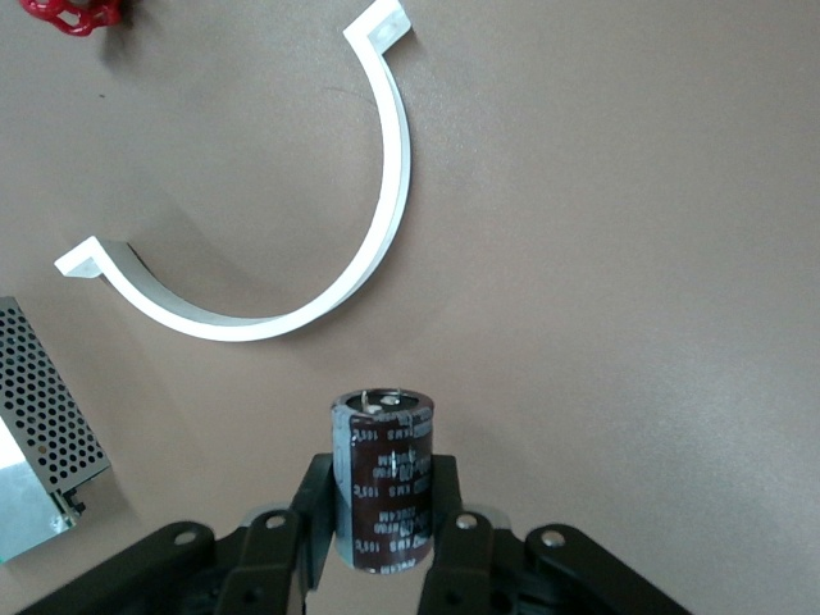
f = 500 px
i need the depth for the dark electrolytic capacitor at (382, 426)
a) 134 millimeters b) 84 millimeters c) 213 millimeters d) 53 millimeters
a)

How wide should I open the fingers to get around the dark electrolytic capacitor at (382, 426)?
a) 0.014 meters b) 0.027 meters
b)

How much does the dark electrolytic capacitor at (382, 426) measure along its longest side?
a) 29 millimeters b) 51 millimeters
b)

